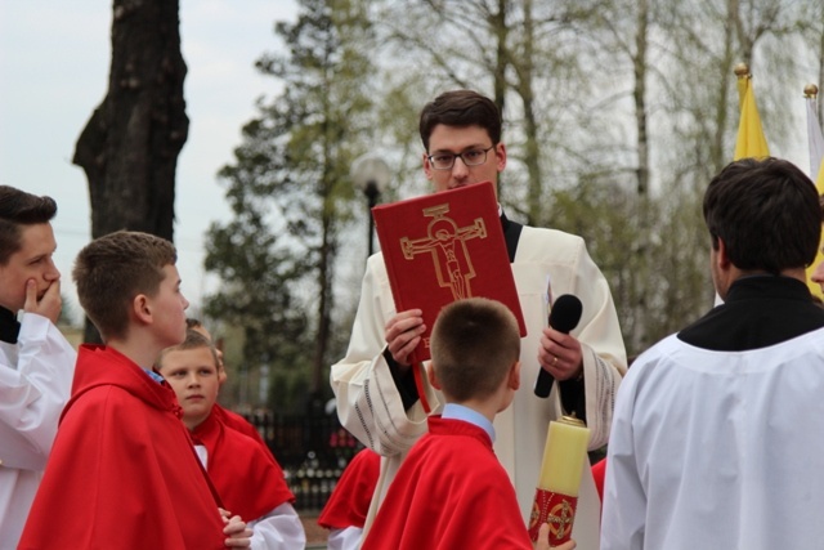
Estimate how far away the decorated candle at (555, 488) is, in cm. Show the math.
Edges: (575, 418), (550, 545)
True size ≈ 35.4 cm
Size in the image = √((575 − 550)² + (545 − 418)²) = 129 px
Focal length ≈ 1320 px
Depth = focal length × true size ÷ size in the image = 1320 × 35.4 ÷ 129 = 362.2 cm
